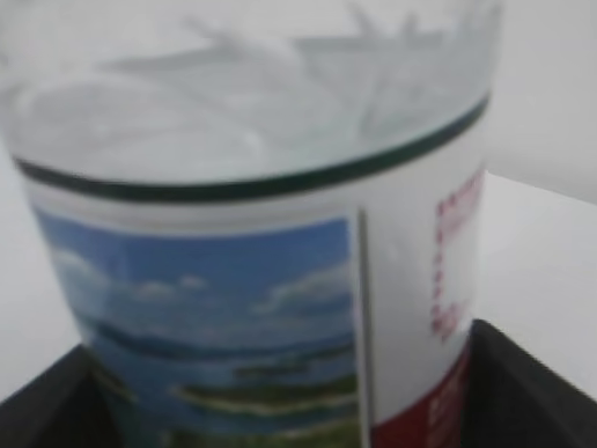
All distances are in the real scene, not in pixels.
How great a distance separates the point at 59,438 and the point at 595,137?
286 mm

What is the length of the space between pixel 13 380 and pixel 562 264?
226 mm

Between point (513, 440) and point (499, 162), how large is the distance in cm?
26.8

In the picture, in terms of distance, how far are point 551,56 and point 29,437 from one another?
0.944 feet

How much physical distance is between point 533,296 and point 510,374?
0.501 feet

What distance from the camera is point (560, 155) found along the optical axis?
0.30 m

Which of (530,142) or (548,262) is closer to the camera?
(548,262)

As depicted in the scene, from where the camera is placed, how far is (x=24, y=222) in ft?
1.06

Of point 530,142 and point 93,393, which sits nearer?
point 93,393

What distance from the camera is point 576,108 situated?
0.944 ft

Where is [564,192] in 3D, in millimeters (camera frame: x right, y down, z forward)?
(144, -17, 311)

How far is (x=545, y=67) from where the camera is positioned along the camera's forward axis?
29.0 cm

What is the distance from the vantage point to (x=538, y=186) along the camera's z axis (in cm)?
32.1

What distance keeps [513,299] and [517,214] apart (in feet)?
0.22

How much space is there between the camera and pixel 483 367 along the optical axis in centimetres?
9.7

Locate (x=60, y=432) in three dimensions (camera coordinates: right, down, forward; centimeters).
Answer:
(-3.3, 2.9, 8.0)

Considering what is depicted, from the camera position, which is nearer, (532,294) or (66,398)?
(66,398)

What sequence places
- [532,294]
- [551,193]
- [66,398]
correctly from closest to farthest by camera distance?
[66,398] → [532,294] → [551,193]

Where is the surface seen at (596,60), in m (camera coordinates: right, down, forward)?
(0.141, -0.077, 0.271)

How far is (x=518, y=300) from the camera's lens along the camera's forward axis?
22.8 cm

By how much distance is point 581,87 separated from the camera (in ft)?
0.92

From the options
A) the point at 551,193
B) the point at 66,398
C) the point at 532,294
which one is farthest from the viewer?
the point at 551,193

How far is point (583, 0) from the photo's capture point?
0.864ft
